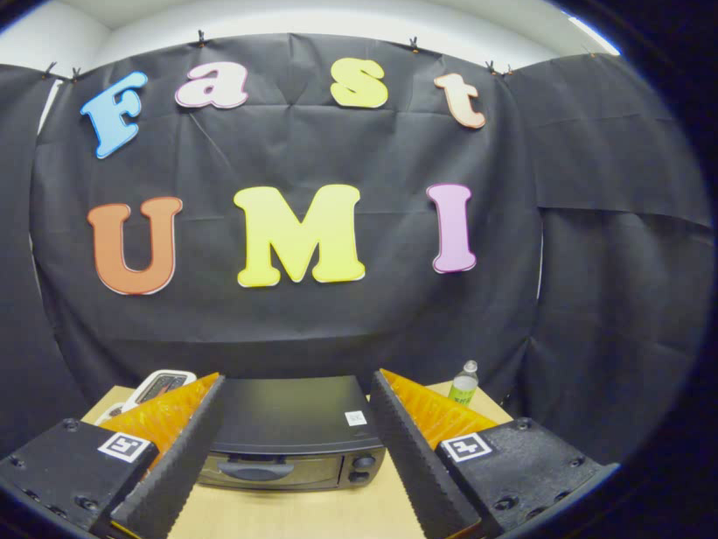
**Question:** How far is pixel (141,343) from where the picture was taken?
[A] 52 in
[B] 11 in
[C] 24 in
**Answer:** C

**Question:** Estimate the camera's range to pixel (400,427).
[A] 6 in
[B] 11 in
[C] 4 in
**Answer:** C

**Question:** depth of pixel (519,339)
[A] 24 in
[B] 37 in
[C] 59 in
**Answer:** B

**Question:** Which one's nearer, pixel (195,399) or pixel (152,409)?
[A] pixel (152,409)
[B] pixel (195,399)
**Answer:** A

